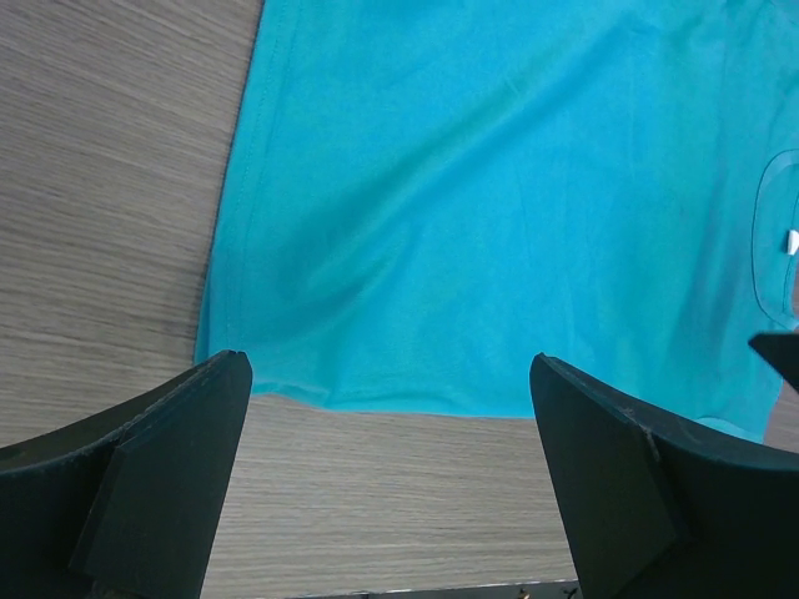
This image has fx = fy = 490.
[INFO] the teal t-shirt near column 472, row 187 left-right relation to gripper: right
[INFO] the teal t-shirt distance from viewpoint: 306 mm
